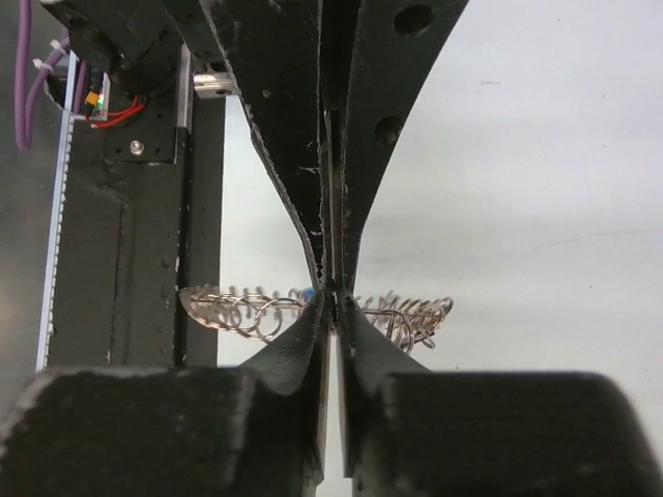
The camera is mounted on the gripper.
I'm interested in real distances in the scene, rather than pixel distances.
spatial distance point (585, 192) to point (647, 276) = 12.0 cm
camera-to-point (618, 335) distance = 44.7 cm
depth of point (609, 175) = 47.9 cm
